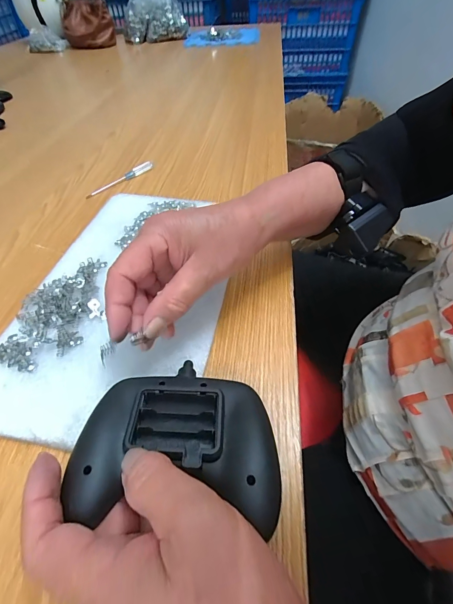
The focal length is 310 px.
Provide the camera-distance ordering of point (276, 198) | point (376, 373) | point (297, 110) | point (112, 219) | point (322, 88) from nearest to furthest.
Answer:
point (276, 198), point (376, 373), point (112, 219), point (297, 110), point (322, 88)

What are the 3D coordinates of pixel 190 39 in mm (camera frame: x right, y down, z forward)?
(-151, -1099, 1174)

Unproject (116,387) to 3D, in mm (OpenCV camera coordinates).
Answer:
(-80, 60, 234)

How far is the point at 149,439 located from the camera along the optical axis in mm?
201

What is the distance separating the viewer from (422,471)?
270 mm

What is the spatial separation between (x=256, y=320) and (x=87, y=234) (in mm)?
231

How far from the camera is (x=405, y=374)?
0.28 metres

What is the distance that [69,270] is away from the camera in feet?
1.06

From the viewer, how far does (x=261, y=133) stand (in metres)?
0.59

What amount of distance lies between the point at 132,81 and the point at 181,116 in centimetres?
36.2

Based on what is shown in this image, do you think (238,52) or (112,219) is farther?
(238,52)

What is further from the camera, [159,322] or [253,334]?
[253,334]

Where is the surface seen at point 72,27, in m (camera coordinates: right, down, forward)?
(-0.610, -1.087, 1.082)

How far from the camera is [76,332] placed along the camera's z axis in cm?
28.1

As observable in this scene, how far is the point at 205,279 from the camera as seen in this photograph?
22.0 cm

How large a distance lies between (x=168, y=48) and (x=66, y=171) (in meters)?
1.03

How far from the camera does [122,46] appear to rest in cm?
115.7

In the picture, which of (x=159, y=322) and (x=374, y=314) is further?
(x=374, y=314)

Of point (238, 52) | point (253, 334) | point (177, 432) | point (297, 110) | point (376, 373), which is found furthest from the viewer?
point (297, 110)

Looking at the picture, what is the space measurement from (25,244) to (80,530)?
1.090ft

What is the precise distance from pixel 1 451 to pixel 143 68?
1.22 metres

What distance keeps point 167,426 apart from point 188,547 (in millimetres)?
78

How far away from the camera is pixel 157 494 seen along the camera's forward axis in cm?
15.0
